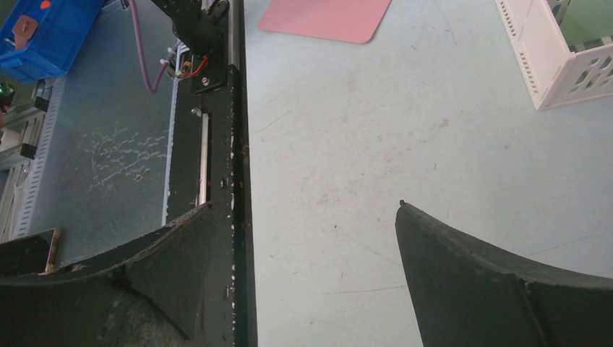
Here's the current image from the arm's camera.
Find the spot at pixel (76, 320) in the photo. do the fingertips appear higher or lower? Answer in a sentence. The fingertips are higher in the photo.
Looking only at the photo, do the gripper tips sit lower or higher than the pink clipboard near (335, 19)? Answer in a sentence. The gripper tips are lower in the photo.
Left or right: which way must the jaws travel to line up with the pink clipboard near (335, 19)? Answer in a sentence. The pink clipboard near (335, 19) lies to the gripper's right.
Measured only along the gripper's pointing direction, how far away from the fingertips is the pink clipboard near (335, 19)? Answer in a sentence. The pink clipboard near (335, 19) lies ahead of the gripper tips, along the gripper axis, by 41.5 cm.
